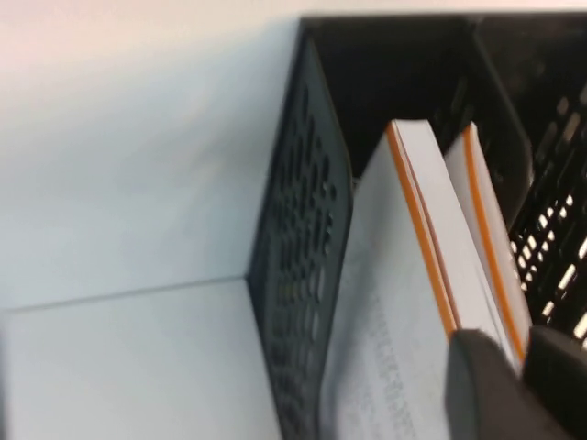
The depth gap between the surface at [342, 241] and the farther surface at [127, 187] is 7.8 centimetres.
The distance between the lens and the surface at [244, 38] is 26.0 centimetres.
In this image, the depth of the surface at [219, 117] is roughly 30.2 centimetres.
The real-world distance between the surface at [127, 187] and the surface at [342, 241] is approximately 14.7 centimetres.
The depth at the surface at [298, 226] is 32.2 centimetres.
